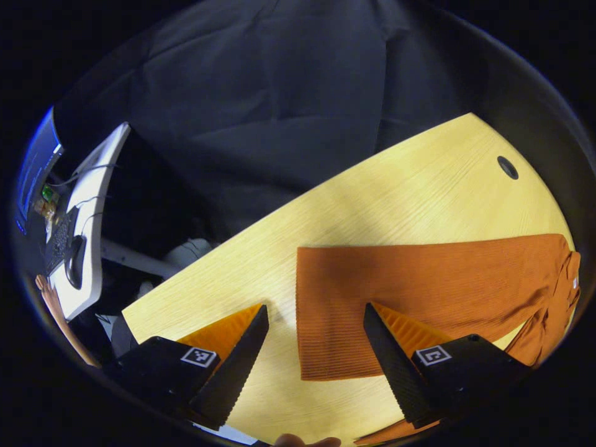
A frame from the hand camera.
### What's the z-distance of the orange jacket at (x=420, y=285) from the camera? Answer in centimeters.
Around 13.4 cm

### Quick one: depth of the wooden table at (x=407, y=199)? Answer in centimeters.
Around 16.0 cm

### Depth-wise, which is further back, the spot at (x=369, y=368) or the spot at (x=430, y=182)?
The spot at (x=430, y=182)

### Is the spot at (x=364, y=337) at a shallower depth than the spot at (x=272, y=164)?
Yes

